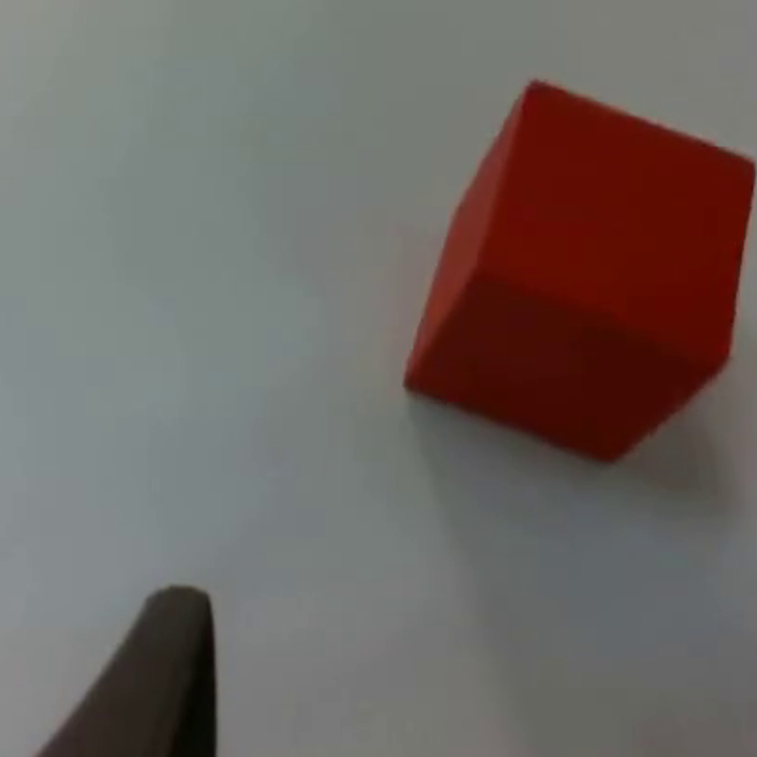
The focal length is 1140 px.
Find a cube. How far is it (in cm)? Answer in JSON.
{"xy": [587, 271], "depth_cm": 19.8}
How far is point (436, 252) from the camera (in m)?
0.259
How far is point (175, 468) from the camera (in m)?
0.227
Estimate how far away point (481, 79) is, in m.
0.283
